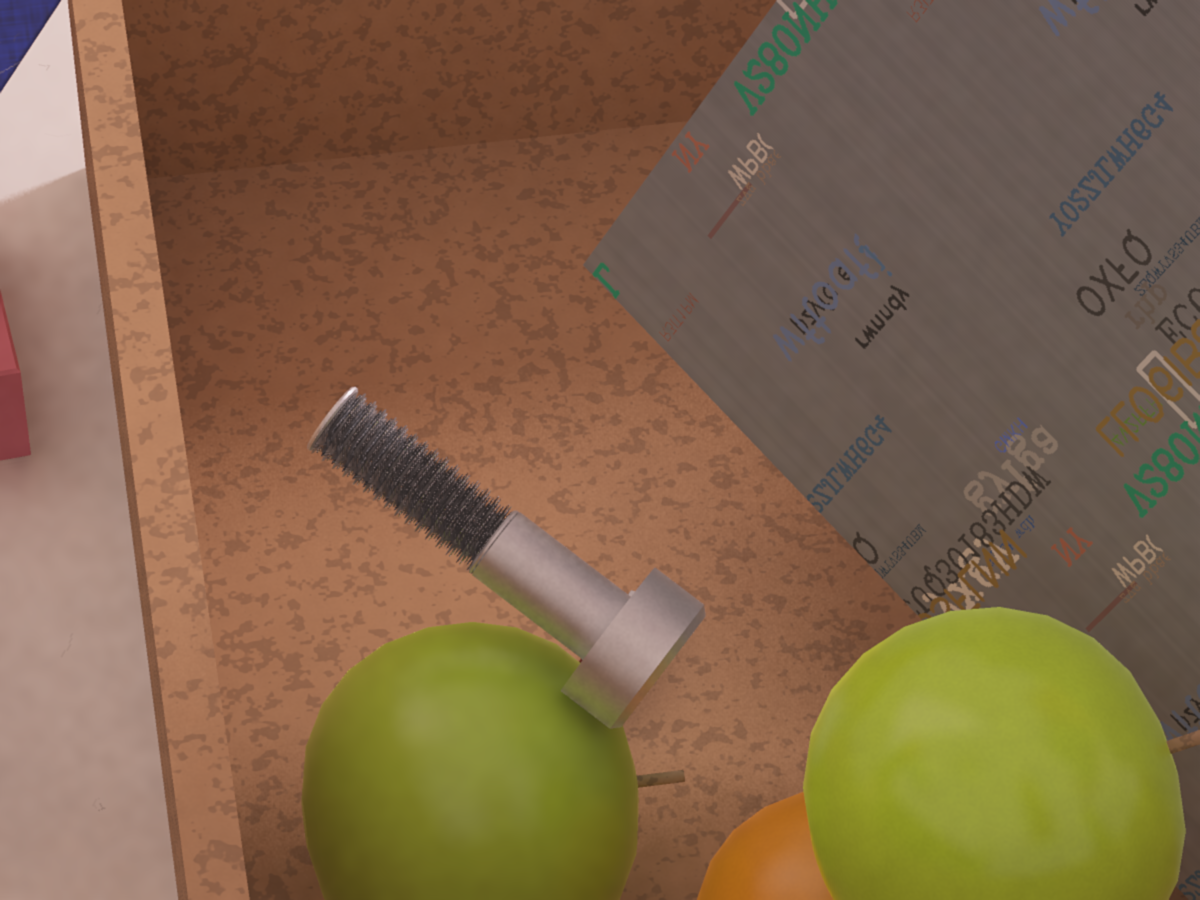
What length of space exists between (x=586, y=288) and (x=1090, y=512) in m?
0.218

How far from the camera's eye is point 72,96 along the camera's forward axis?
106.1cm

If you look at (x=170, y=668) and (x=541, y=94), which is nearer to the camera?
(x=170, y=668)

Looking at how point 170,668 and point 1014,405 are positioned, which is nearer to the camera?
point 170,668

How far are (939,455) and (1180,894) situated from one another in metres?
0.111

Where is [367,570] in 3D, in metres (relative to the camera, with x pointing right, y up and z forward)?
(-0.052, -0.027, 0.937)

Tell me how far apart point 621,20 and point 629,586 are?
163 millimetres

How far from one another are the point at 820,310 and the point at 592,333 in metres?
0.163

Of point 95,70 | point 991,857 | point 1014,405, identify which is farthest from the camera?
point 95,70

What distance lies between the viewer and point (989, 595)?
0.845m

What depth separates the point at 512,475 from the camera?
37.76 inches

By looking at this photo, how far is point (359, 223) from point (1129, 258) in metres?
0.288

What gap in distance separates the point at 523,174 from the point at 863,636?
0.175 metres

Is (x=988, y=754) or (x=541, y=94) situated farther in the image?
(x=541, y=94)

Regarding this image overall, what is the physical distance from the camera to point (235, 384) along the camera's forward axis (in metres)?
0.981

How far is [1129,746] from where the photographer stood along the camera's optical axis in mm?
740

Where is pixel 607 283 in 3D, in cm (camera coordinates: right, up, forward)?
(0.2, 3.5, 87.2)

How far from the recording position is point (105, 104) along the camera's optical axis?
871 mm

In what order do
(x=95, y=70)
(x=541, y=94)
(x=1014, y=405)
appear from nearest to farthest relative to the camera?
(x=1014, y=405) < (x=95, y=70) < (x=541, y=94)

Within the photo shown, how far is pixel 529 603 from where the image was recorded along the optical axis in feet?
2.662

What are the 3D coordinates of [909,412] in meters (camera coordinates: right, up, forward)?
(0.062, 0.007, 0.836)

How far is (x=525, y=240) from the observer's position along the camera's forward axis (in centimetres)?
101.8

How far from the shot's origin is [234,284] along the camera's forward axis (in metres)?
1.006
